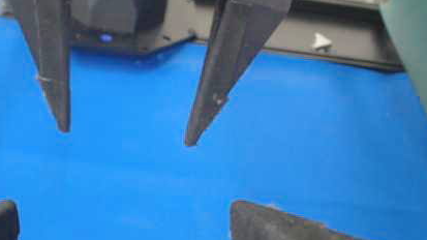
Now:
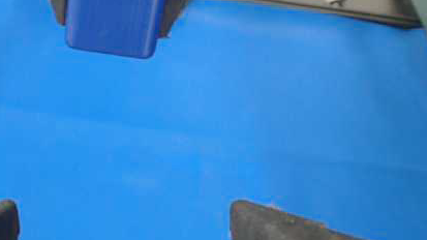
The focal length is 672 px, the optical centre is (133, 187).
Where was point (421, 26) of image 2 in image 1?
[404, 71]
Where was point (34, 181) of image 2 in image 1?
[31, 224]
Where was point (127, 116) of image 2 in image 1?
[122, 160]
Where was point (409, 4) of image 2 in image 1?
[393, 50]
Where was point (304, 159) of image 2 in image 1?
[294, 201]
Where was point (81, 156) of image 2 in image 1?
[77, 199]
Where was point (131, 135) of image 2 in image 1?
[126, 178]
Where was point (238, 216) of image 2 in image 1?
on the gripper
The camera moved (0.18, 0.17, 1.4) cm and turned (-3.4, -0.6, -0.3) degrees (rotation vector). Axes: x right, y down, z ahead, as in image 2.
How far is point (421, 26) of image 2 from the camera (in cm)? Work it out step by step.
Same point in image 1: (404, 71)
Lens distortion: small
Without the rotation = (404, 71) rotated by (3.4, 0.6, 0.3) degrees = (416, 30)
Disparity in x = 416 - 421 = -5 px, too small to triangulate
Depth by eye ~ 77.3 cm
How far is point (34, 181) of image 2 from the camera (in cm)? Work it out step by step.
Same point in image 1: (31, 224)
Lens distortion: small
Without the rotation = (31, 224) rotated by (3.4, 0.6, 0.3) degrees = (38, 184)
Disparity in x = 38 - 34 = 4 px, too small to triangulate
Depth by eye ~ 51.9 cm
